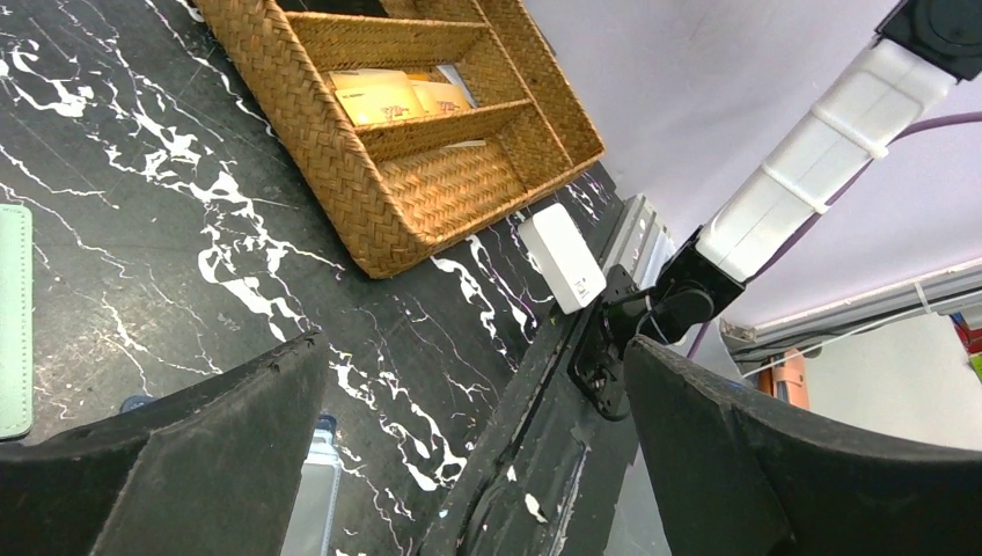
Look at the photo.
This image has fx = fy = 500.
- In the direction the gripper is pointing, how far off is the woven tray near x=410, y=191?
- 0.24 m
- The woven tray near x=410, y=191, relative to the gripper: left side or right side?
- Left
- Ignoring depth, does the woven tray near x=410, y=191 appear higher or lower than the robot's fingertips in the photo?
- Higher
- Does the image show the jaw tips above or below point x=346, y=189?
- Below
